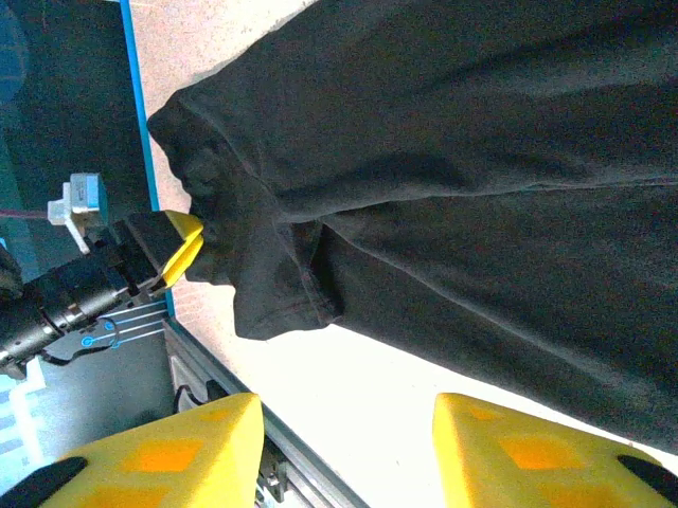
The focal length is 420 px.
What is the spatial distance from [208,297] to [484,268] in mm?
419

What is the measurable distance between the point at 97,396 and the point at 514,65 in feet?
2.674

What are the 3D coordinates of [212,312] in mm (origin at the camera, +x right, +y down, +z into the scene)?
(-169, 72, 546)

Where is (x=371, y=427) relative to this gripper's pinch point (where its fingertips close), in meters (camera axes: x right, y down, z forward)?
(0.022, 0.096, 0.227)

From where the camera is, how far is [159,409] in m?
0.815

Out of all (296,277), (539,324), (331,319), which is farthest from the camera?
(296,277)

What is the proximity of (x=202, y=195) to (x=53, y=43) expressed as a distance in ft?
1.224

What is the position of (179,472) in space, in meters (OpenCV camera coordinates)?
(-0.024, 0.032, 0.060)

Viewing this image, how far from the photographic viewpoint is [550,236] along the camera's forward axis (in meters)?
0.182

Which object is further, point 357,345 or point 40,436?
point 40,436

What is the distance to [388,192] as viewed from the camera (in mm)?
244

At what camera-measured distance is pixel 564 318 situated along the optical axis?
18.2 cm

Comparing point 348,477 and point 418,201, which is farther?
point 348,477

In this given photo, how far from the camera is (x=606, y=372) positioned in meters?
0.172

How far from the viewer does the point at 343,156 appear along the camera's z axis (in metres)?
0.275

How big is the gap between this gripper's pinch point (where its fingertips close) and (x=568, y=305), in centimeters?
13.3

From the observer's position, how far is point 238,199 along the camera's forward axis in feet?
1.283

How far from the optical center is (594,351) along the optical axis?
174 mm

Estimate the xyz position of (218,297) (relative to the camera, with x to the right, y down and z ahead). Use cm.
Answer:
(-15.2, 5.0, 51.7)

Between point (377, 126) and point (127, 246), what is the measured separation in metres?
0.256

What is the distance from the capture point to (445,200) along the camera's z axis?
8.70 inches

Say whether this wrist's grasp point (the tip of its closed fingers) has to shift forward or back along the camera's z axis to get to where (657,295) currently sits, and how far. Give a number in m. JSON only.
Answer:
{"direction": "forward", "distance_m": 0.063}

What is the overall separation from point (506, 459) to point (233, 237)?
0.378 m

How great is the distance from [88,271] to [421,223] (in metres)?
0.295

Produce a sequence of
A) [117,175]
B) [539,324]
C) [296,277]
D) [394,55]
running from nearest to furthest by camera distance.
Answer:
[539,324]
[394,55]
[296,277]
[117,175]

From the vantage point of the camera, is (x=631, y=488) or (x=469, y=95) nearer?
(x=631, y=488)

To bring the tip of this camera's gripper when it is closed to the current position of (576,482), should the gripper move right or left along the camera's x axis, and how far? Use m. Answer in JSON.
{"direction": "right", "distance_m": 0.032}
